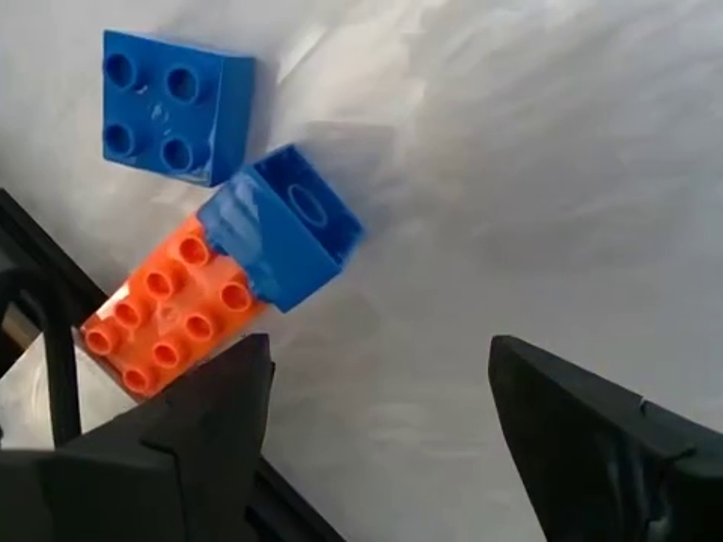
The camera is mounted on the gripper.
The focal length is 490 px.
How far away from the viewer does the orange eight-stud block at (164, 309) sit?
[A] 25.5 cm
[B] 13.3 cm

B

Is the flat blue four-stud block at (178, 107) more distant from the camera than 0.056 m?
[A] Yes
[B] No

A

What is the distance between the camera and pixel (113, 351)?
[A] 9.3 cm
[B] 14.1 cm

B

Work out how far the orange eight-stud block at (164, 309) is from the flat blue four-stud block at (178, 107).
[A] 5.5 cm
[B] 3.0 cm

A

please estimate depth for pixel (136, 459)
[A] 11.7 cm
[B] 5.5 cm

B

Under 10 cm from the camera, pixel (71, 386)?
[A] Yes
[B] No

B

